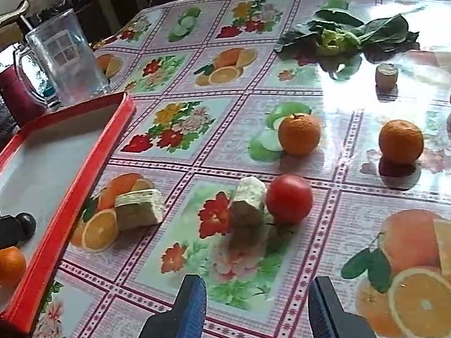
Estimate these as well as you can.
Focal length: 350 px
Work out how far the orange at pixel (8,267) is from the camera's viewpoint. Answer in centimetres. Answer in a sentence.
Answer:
From where the picture was taken, the orange at pixel (8,267) is about 23.3 centimetres away.
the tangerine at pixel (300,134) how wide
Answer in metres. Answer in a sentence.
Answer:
A grasp on the tangerine at pixel (300,134) requires a jaw opening of about 0.033 metres.
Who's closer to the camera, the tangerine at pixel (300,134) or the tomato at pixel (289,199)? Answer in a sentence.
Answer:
From the camera's viewpoint, the closer of the tangerine at pixel (300,134) and the tomato at pixel (289,199) is the tomato.
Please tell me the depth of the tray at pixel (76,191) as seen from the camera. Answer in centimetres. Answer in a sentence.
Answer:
In camera coordinates, the tray at pixel (76,191) has a depth of 28.3 centimetres.
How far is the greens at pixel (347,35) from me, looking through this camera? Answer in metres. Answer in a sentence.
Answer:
Along the camera's viewing axis, the greens at pixel (347,35) is 0.354 metres out.
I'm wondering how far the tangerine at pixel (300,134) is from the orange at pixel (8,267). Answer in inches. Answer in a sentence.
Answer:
The Euclidean distance from the orange at pixel (8,267) to the tangerine at pixel (300,134) measures 10.4 inches.
